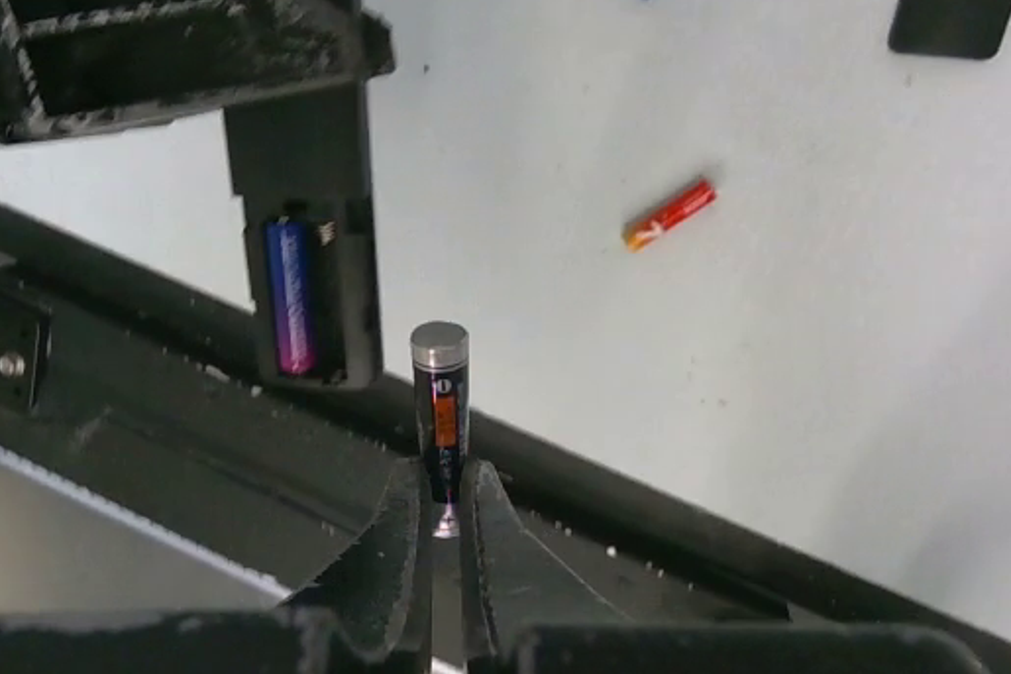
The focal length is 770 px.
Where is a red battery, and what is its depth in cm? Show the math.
Pixel: (640, 232)
Endpoints: (627, 243), (712, 187)
Span in pixels = √((712 − 627)² + (243 − 187)²) = 102 px
True span ≈ 4.2 cm
Distance = focal length × true span / span in pixels = 770 × 4.2 / 102 = 31.7 cm
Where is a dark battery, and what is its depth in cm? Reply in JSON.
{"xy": [440, 344], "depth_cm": 12.7}
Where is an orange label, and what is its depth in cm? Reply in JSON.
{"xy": [444, 407], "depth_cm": 13.1}
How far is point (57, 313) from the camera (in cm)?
44.1
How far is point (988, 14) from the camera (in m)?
0.279
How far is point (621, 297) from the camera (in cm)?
36.0
